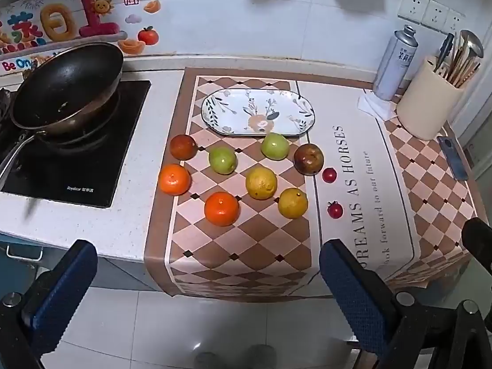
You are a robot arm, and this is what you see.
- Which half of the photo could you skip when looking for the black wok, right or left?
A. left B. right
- B
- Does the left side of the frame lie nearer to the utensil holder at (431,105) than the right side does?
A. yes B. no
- B
